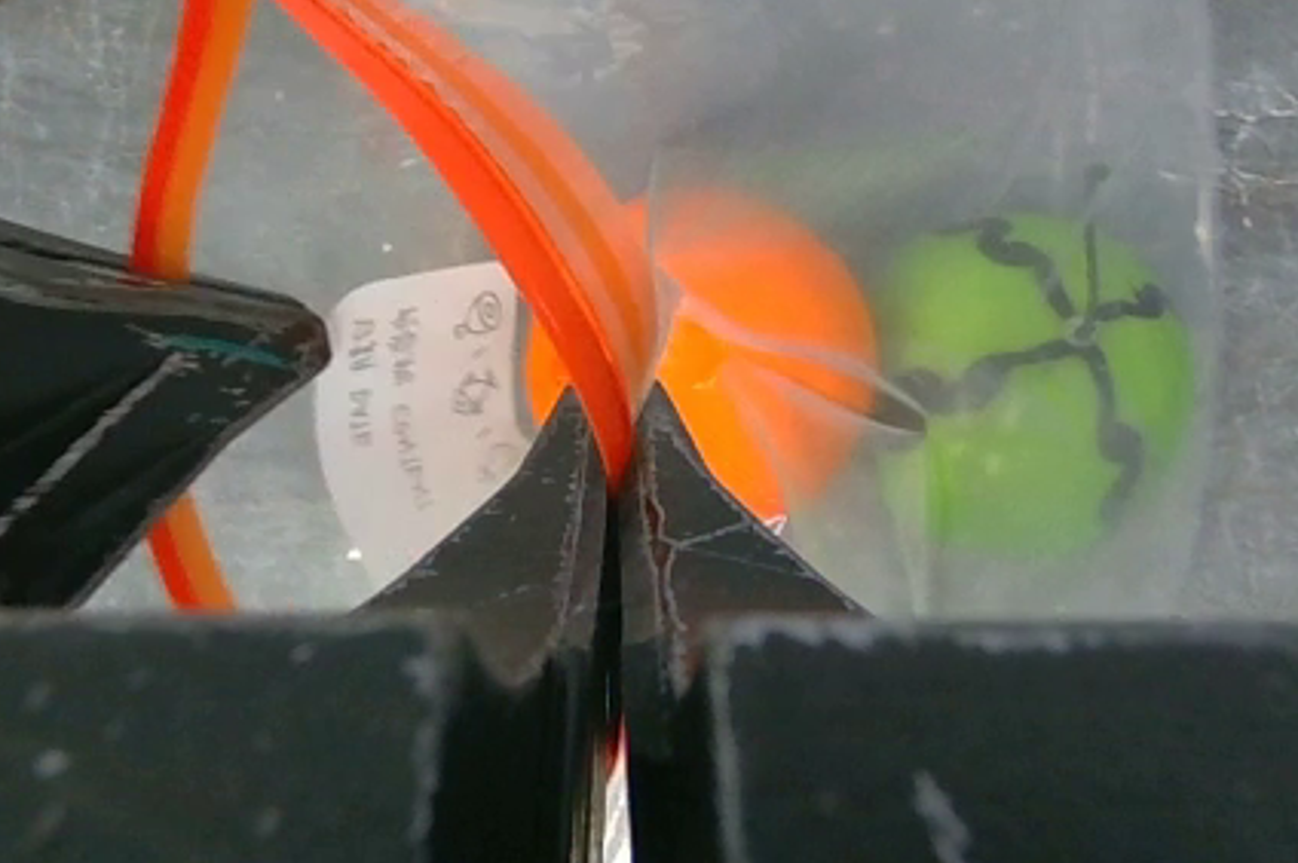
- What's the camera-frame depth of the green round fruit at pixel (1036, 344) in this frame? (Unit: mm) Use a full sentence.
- The green round fruit at pixel (1036, 344) has a depth from the camera of 331 mm.
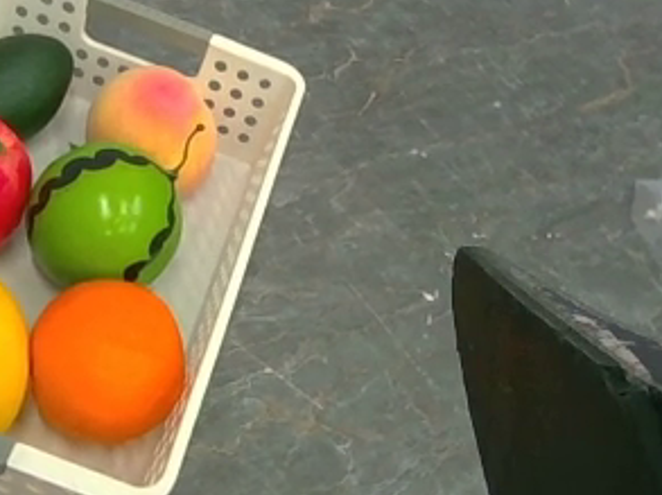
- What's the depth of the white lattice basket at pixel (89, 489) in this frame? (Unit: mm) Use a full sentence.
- The white lattice basket at pixel (89, 489) has a depth from the camera of 343 mm.
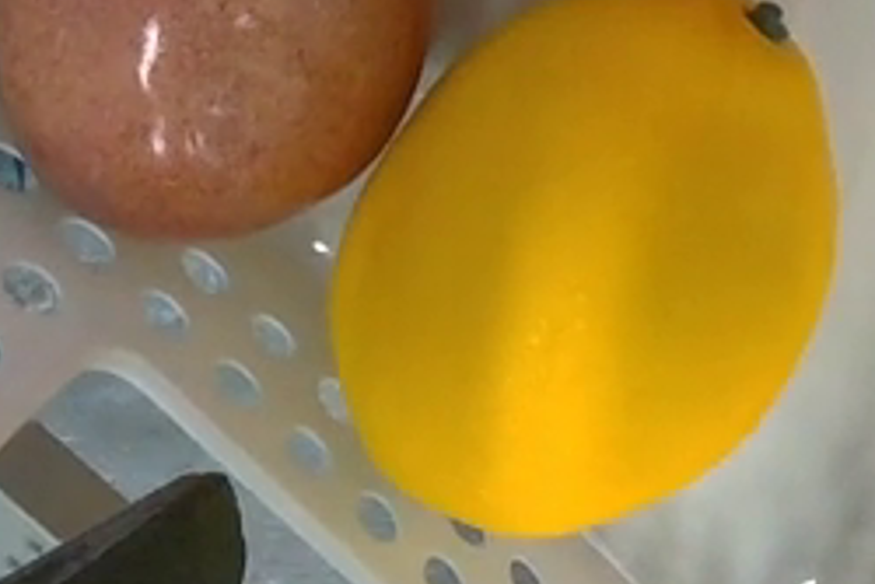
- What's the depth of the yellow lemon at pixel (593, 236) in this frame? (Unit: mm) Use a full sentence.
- The yellow lemon at pixel (593, 236) has a depth from the camera of 161 mm.
